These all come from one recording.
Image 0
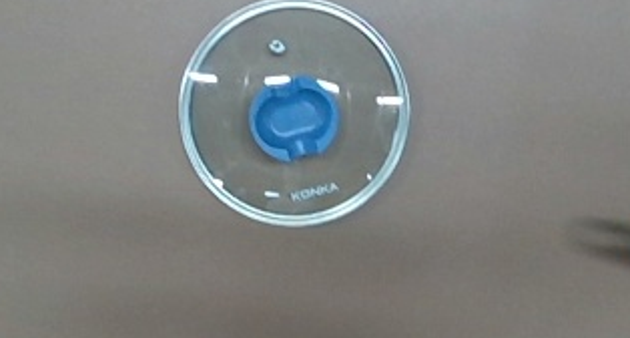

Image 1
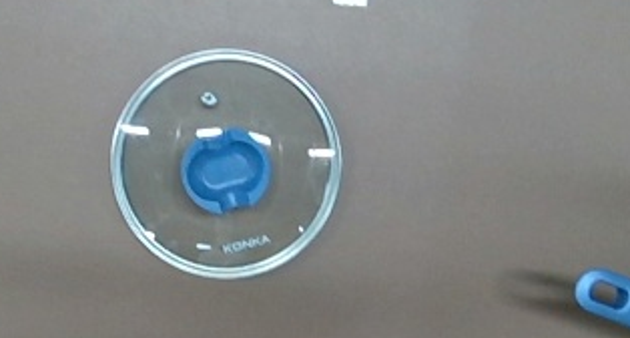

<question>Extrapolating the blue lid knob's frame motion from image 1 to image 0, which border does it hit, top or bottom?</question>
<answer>top</answer>
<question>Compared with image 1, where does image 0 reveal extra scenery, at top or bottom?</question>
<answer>bottom</answer>
